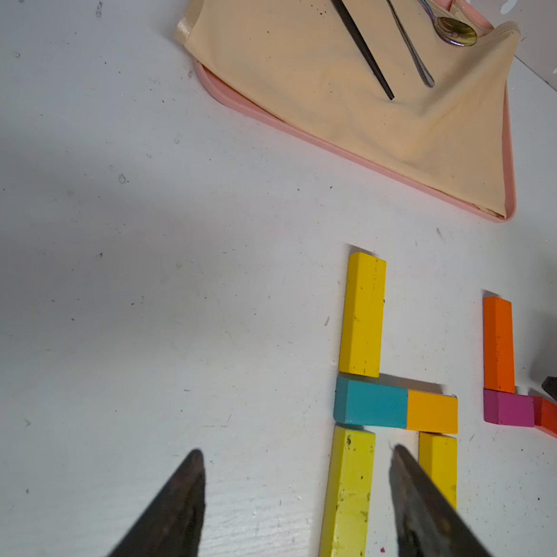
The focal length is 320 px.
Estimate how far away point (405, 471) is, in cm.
8.2
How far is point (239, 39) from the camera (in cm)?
24.6
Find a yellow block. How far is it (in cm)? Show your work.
Location: (342, 542)
Endpoints: (325, 497), (369, 502)
Apparent size = sqrt((369 - 325)^2 + (502 - 497)^2) = 44 px
Actual size ≈ 3.1 cm
Distance = focal length * actual size / apparent size = 320 * 3.1 / 44 = 22.5 cm
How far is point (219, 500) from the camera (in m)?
0.195
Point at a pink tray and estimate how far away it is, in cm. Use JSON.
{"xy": [222, 92], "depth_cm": 22.9}
